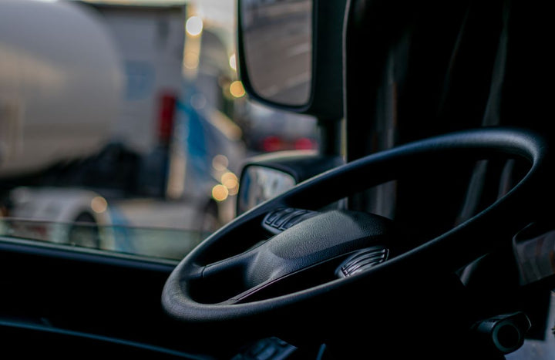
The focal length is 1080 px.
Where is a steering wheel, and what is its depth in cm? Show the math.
Location: (347, 242)
Endpoints: (165, 304), (547, 162)
Apparent size = √((547 - 165)² + (304 - 162)²) = 408 px
Real size ≈ 47.4 cm
Depth = focal length · real size / apparent size = 1080 · 47.4 / 408 = 125.5 cm
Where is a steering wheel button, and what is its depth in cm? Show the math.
Location: (363, 260)
Endpoints: (336, 273), (388, 250)
Apparent size = √((388 - 336)² + (273 - 250)²) = 57 px
Real size ≈ 6.3 cm
Depth = focal length · real size / apparent size = 1080 · 6.3 / 57 = 119.4 cm
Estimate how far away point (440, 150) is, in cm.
137.6
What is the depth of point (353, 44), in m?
1.688
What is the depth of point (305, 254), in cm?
123.6
